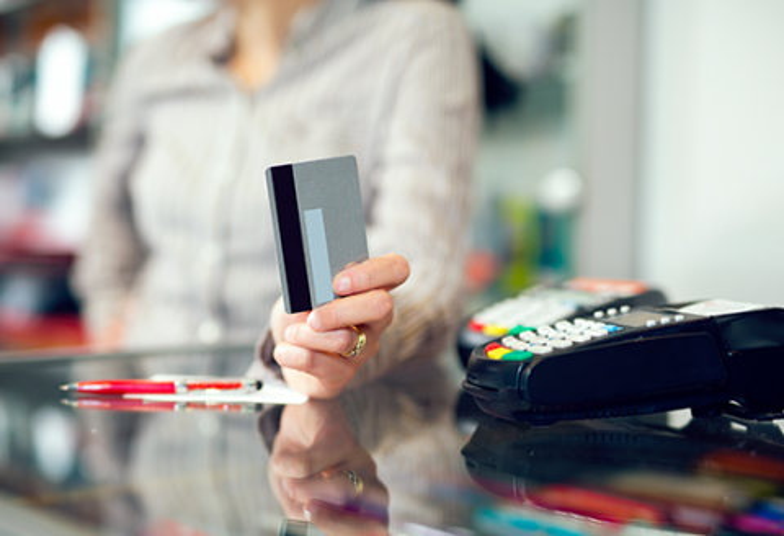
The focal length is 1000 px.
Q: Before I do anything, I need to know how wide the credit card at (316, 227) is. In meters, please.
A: 0.050 m
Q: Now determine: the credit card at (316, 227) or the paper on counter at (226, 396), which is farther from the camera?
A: the paper on counter
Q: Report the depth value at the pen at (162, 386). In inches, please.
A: 25.2 in
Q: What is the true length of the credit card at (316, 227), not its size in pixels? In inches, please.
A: 3.2 in
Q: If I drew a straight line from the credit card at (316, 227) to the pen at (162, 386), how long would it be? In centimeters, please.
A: 17.4 cm
